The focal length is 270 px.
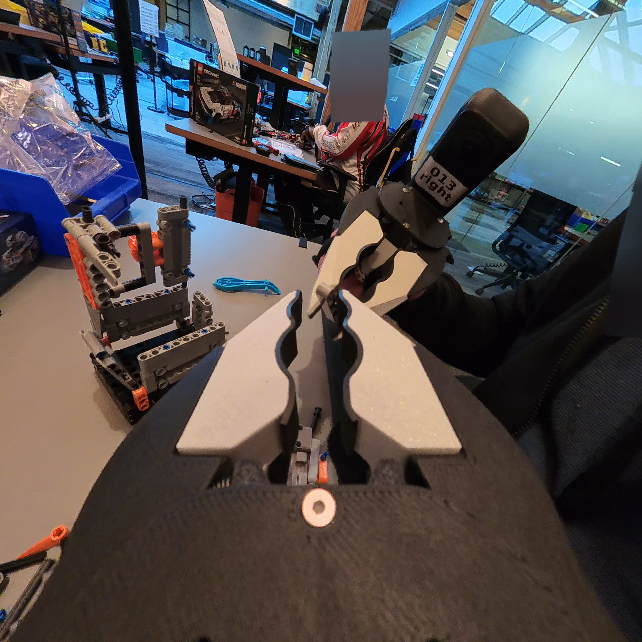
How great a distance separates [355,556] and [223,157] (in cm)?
172.9

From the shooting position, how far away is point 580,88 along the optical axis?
2114 millimetres

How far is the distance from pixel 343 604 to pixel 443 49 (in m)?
5.640

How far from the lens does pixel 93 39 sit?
2.364 meters

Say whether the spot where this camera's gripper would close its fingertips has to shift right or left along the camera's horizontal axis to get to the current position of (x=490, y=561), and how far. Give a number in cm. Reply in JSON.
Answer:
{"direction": "right", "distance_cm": 2.7}

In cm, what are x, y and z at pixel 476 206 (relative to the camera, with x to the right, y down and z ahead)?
(224.4, -165.9, 389.1)

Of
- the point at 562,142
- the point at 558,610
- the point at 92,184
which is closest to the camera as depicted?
the point at 558,610

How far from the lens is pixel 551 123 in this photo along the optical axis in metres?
2.278

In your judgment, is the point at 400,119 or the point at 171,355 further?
the point at 400,119

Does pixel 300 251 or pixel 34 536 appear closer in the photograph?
pixel 34 536

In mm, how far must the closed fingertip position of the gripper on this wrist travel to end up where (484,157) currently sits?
149

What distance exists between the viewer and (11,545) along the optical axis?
0.521 feet

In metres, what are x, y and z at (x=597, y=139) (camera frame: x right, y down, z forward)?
(2.084, -1.369, 2.029)

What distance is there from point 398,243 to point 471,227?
4.481m

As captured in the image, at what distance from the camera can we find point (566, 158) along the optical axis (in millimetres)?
2205

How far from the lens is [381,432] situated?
0.217 ft

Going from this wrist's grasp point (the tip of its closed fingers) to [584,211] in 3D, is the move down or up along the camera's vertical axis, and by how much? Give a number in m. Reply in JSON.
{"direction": "up", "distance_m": 0.936}

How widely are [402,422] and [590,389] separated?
25.4cm

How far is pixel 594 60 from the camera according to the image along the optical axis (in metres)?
2.040

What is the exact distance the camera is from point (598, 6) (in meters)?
2.260

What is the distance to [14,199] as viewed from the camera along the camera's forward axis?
0.962ft

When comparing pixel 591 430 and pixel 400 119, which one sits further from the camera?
pixel 400 119

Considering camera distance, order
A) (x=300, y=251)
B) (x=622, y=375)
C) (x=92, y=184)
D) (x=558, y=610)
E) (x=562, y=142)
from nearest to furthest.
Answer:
(x=558, y=610) < (x=622, y=375) < (x=92, y=184) < (x=300, y=251) < (x=562, y=142)

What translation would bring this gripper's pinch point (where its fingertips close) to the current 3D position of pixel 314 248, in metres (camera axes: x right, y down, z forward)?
(-0.015, -0.145, 0.443)

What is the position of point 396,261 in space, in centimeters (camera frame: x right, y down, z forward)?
(5.8, -4.5, 20.5)

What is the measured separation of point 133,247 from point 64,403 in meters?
0.143

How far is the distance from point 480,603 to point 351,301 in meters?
0.095
